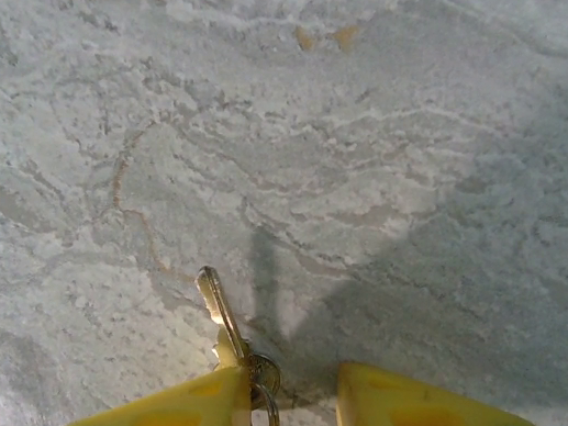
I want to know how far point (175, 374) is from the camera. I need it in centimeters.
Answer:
9.8cm
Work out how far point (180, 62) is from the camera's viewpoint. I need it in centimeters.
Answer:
8.8cm
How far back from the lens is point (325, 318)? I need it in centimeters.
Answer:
9.1cm
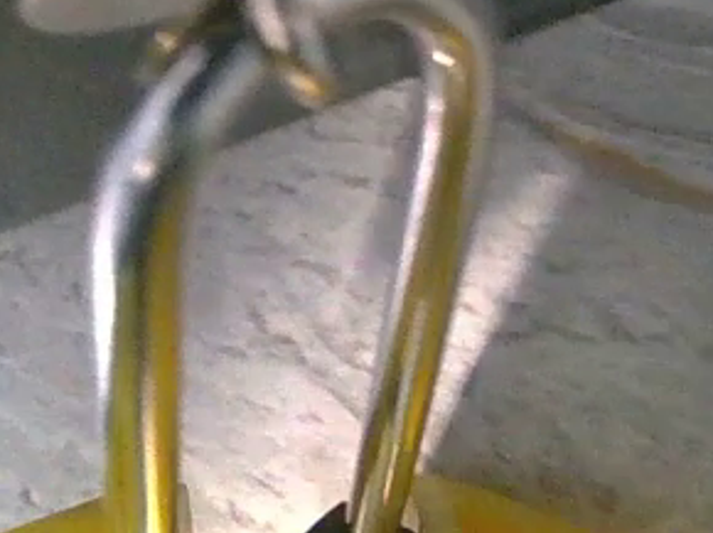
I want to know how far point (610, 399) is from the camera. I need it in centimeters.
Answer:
9.1cm
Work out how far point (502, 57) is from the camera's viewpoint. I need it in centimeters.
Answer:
9.2cm
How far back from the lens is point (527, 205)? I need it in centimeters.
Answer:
9.3cm
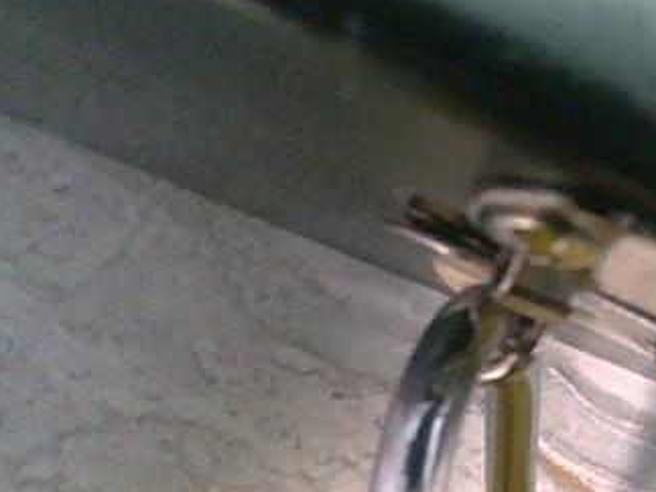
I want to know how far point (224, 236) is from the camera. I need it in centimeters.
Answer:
11.0cm
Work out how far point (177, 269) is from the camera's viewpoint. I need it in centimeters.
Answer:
10.9cm
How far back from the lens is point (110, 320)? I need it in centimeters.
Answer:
10.8cm
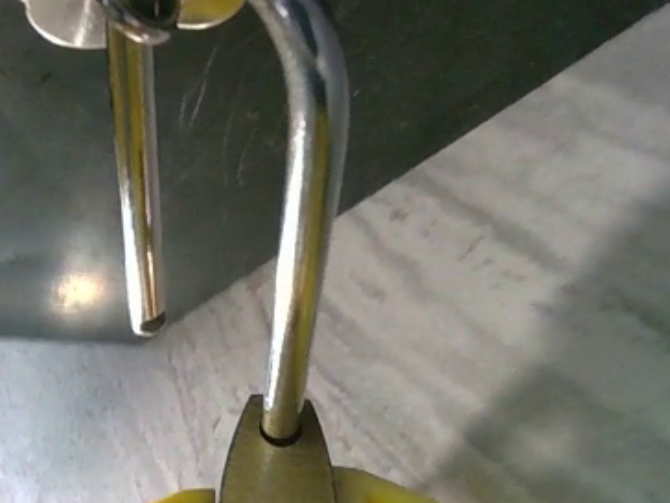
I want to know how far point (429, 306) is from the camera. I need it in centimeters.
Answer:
10.4cm
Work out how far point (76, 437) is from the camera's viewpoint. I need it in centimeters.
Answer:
19.0cm
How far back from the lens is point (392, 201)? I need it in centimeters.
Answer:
11.2cm
